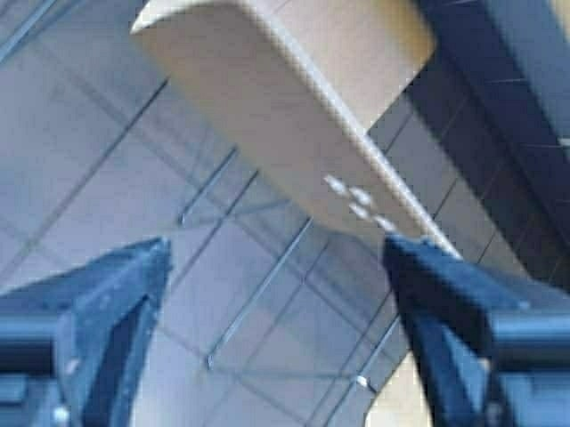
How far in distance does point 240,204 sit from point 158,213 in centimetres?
18.6

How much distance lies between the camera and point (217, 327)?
51.77 inches

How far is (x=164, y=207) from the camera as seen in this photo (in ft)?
3.85

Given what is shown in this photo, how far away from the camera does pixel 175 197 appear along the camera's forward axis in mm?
1181

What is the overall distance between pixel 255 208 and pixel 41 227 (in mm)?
443

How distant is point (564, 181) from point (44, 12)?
1.46 meters

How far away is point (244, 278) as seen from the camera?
4.348 feet

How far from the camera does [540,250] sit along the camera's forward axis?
1.87 meters

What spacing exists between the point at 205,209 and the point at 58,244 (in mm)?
299

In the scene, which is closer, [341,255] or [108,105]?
[108,105]

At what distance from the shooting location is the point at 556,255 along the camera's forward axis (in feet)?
6.25

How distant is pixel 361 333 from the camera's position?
5.134ft

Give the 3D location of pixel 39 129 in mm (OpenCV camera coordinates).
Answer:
(-417, -172, 1012)

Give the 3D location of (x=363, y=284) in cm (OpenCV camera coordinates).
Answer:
(20.8, 14.3, 154.0)

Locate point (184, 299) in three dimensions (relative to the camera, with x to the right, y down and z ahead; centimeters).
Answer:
(-21.0, 14.8, 125.3)

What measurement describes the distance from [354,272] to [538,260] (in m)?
0.72

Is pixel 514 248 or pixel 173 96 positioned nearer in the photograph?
pixel 173 96

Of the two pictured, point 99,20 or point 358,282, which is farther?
point 358,282

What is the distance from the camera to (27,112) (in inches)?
39.19

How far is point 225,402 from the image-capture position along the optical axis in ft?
4.47

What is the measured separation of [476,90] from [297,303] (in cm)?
74.9
